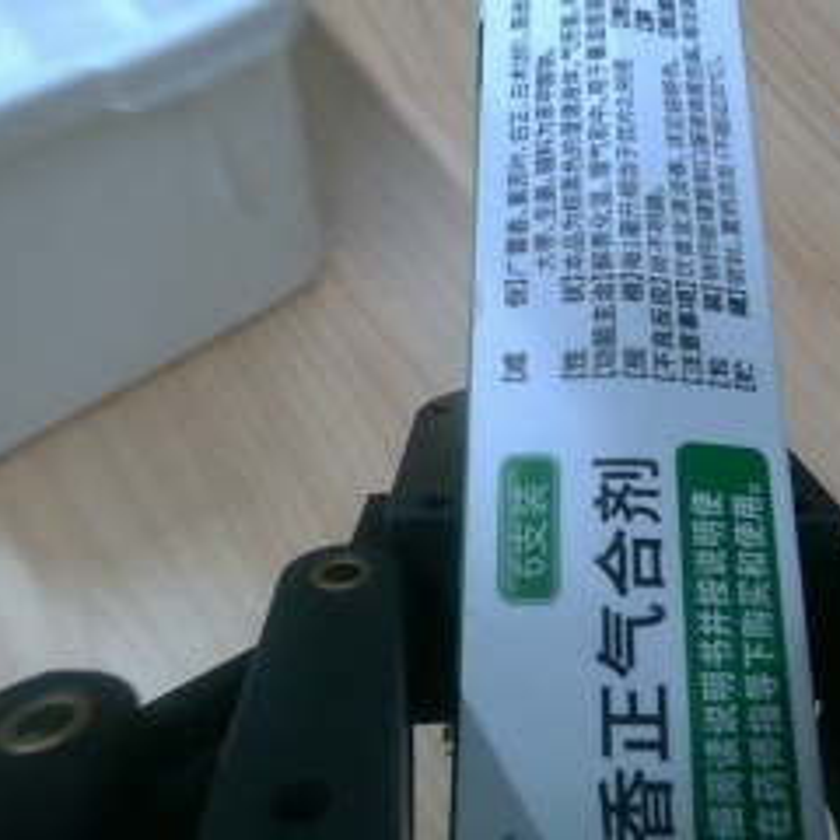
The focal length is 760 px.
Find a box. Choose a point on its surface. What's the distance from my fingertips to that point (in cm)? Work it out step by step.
Where the fingertips would meet: pixel (566, 463), depth ≈ 11.2 cm
Box: pixel (624, 264), depth ≈ 7.8 cm
Ahead = object depth - fingertip depth = 7.8 - 11.2 = -3.4 cm
Right of the fingertips ≈ 0.3 cm
Down from the fingertips ≈ -2.2 cm
Straight-line distance = √(ahead² + right² + down²) = √((-3.4)² + 0.3² + (-2.2)²) = 4.1 cm
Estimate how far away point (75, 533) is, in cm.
23.8
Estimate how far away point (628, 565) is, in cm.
6.8
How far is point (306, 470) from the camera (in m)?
0.252
